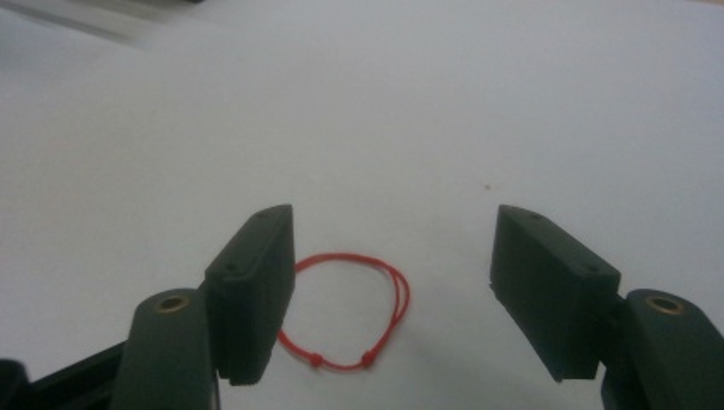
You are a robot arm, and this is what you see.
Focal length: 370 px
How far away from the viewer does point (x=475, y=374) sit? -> Approx. 134 mm
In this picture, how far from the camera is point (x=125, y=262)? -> Approx. 169 mm
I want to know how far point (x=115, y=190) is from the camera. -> Approx. 198 mm
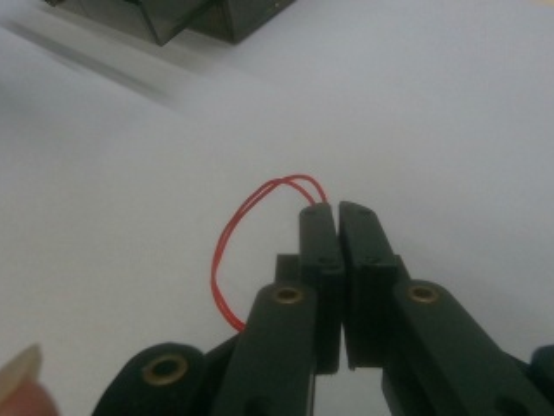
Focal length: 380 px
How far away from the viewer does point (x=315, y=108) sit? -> Approx. 253 mm
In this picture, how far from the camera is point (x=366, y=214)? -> Approx. 97 mm
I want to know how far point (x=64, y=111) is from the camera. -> Approx. 283 mm
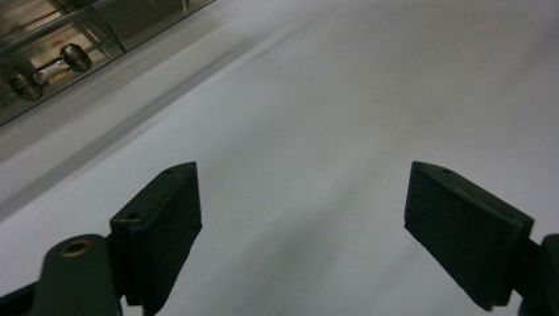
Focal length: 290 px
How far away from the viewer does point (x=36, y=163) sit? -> Approx. 168 mm
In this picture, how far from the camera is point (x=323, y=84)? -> Approx. 188 mm
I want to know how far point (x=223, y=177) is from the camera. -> Approx. 156 mm
